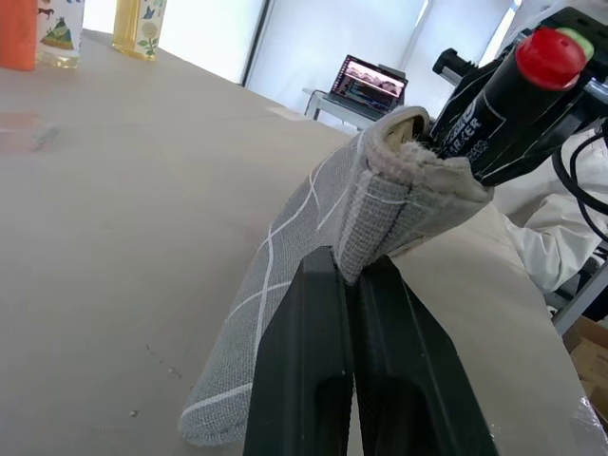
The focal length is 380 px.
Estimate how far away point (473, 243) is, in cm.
40.9
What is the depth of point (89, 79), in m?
0.405
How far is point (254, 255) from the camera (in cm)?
21.5
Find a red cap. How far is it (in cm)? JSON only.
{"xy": [552, 61], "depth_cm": 8.1}
